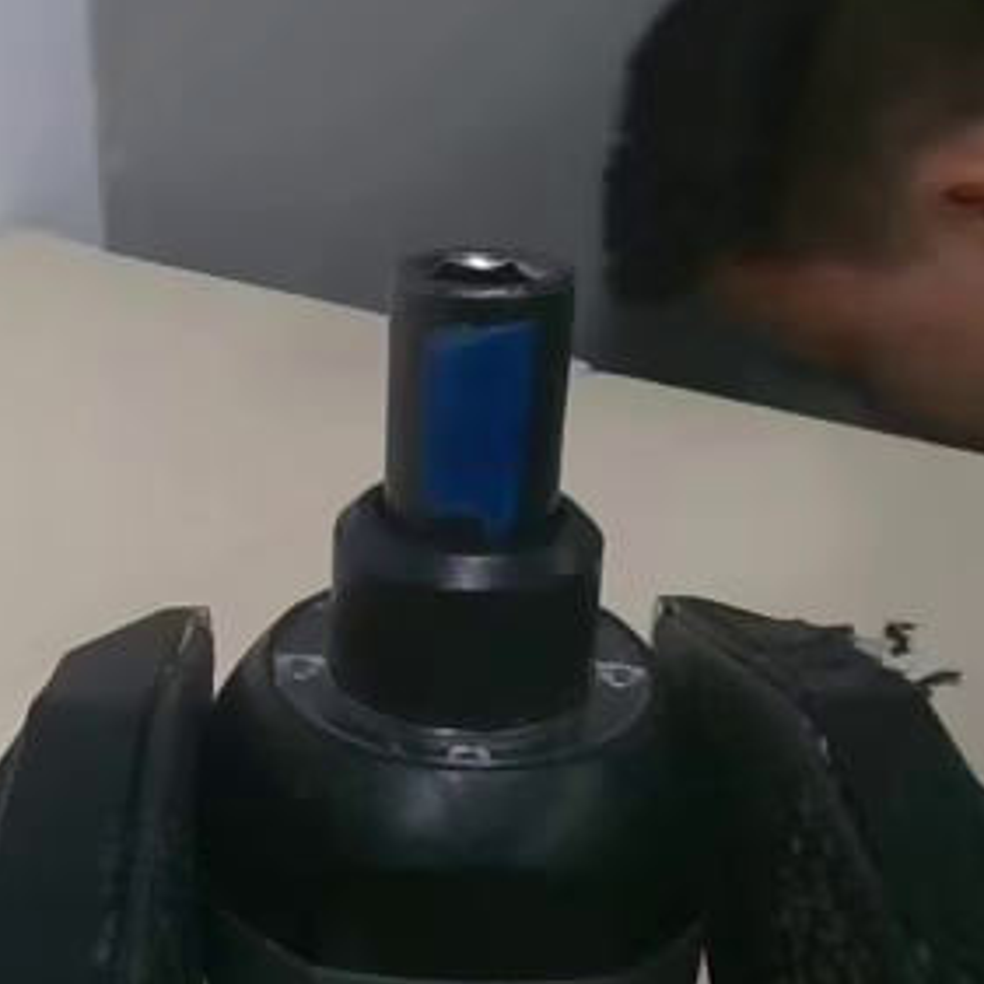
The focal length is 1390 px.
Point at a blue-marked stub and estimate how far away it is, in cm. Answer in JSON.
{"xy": [474, 362], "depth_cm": 7.5}
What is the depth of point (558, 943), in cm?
7.8
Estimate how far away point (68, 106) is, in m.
0.788
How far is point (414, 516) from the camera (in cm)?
7.9
